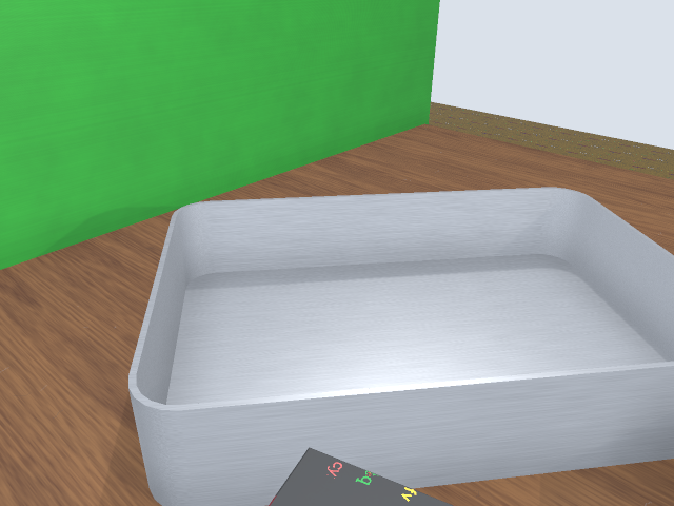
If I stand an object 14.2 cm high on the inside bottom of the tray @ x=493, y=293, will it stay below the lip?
no
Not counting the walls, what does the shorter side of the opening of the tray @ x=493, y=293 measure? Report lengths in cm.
24.7 cm
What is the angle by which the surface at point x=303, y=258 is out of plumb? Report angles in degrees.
0°
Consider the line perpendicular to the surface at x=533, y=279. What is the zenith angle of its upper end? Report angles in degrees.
0°
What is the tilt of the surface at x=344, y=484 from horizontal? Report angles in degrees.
0°
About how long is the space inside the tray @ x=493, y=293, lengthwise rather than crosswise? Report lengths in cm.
36.1 cm
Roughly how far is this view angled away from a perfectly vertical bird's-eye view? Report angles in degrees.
62°
